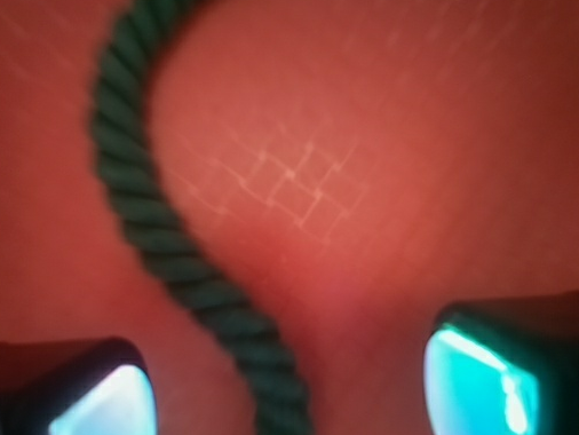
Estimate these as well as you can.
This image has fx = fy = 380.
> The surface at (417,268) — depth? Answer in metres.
0.096
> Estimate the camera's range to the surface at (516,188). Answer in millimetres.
99
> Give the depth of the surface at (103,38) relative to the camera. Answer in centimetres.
9.3
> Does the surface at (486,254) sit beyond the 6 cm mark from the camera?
yes
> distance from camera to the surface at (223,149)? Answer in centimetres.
9.4
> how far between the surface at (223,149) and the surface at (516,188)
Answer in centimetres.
7.8
